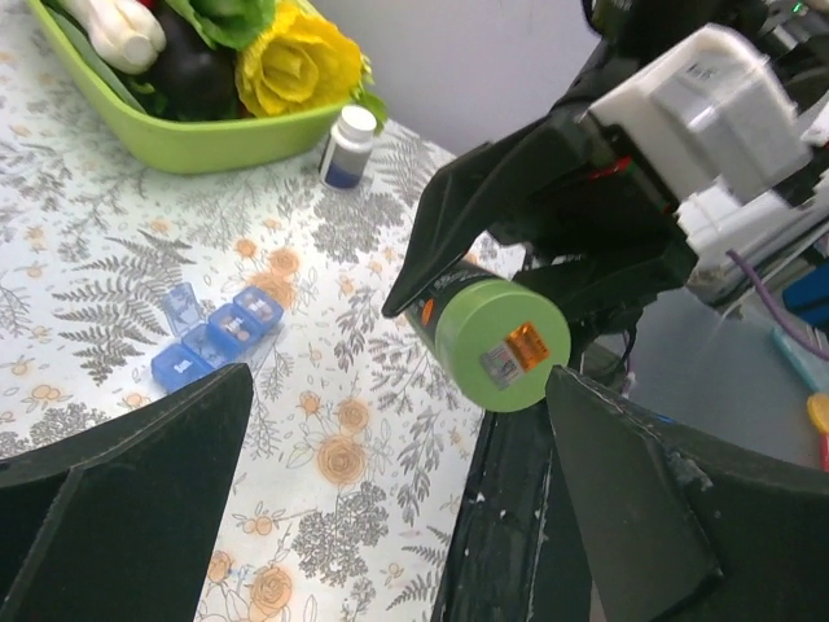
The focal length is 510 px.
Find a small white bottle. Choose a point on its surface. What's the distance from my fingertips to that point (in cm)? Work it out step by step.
Where the fingertips would meet: at (399, 377), depth ≈ 14.9 cm
Small white bottle: at (350, 145), depth ≈ 54.4 cm
Forward = object depth − fingertip depth = 54.4 − 14.9 = 39.5 cm
Right of the fingertips ≈ -5.7 cm
Down from the fingertips ≈ -20.0 cm
Distance = √(forward² + right² + down²) = √(39.5² + (-5.7)² + (-20.0)²) = 44.6 cm
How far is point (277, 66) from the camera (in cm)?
51.9
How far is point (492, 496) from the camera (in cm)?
44.6
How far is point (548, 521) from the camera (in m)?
0.447
